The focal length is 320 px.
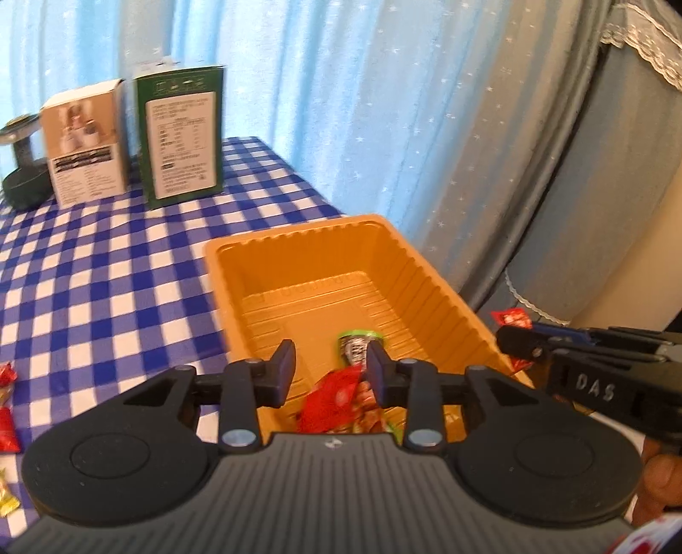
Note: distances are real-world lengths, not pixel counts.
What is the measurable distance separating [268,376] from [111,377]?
9.57 inches

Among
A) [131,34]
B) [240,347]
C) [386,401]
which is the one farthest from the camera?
[131,34]

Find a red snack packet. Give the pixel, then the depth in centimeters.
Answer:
[330,398], 21.8 centimeters

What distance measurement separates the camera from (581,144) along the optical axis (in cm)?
74.5

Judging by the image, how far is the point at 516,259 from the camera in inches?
43.49

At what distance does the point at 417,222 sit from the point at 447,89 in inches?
20.68

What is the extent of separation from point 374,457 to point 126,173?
1.941 ft

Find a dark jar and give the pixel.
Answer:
[23,170]

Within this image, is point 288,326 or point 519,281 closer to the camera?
point 288,326

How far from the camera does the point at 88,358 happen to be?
0.784 ft

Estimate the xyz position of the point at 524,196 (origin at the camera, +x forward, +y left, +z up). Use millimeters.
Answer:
(1007, -714, 270)

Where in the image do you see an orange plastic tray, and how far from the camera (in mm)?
(315, 243), 352 mm

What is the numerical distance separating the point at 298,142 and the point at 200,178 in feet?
1.434

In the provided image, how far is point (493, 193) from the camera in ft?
3.291

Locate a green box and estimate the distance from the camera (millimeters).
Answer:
(181,136), 382 millimeters

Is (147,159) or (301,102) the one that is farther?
(301,102)

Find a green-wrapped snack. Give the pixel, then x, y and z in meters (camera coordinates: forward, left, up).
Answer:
[356,345], at (0.292, -0.022, -0.071)

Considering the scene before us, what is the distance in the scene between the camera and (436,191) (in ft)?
3.539

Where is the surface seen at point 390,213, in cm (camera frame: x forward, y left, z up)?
(102.2, -19.1, 18.4)

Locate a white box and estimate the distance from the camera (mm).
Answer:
(87,141), 358 mm

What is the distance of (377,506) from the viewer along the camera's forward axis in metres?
0.042

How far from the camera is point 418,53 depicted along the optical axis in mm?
653

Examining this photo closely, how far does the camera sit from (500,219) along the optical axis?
41.86 inches
